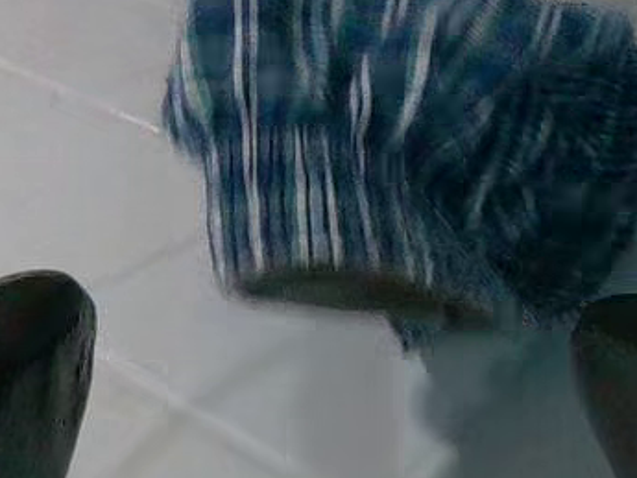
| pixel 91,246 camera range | 22.9 cm |
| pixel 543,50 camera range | 17.9 cm |
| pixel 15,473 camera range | 7.2 cm |
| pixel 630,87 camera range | 31.5 cm |
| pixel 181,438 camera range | 17.3 cm |
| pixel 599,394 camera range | 9.7 cm |
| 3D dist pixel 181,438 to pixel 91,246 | 8.1 cm |
